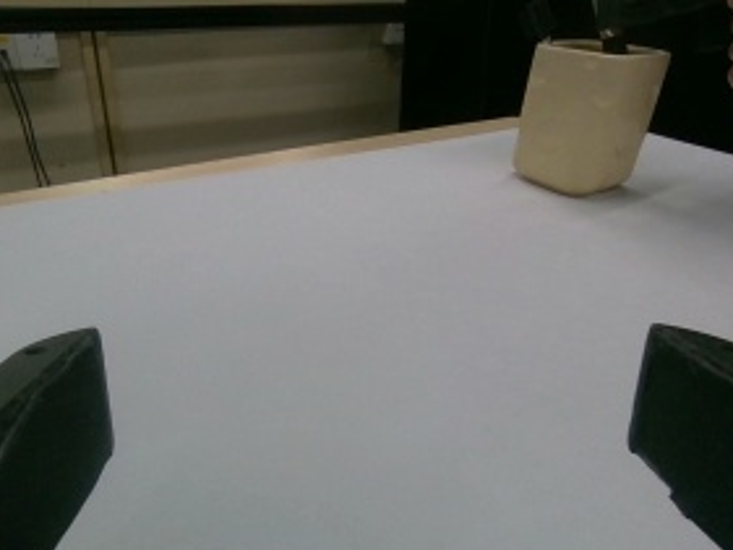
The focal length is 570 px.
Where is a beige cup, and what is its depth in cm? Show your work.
Location: (590, 95)
Endpoints: (567, 194), (603, 52)
Apparent size = sqrt((603 - 567)**2 + (194 - 52)**2) = 146 px
Actual size ~ 10.6 cm
Distance from the camera = focal length * actual size / apparent size = 570 * 10.6 / 146 = 41.4 cm
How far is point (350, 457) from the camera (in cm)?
21.9
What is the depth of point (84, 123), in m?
1.417
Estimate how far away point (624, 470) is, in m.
0.217
